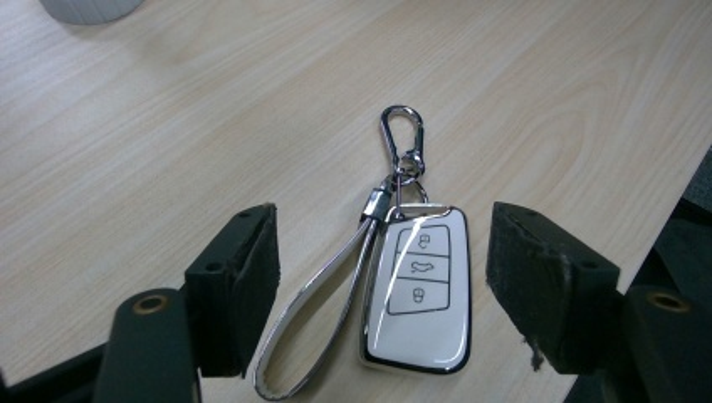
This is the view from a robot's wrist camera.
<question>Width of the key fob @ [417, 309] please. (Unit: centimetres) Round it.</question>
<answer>The real width of the key fob @ [417, 309] is roughly 4 cm.</answer>
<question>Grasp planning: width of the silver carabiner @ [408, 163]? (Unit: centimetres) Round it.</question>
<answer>A gripper closing on the silver carabiner @ [408, 163] needs an opening of about 2 cm.</answer>
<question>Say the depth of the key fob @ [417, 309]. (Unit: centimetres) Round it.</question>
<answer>The distance between the camera and the key fob @ [417, 309] comes out to 13 cm.</answer>
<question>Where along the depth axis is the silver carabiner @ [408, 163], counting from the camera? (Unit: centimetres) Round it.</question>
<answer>The depth of the silver carabiner @ [408, 163] is 17 cm.</answer>
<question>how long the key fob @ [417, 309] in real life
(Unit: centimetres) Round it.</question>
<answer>In real life, the key fob @ [417, 309] is about 6 cm long.</answer>
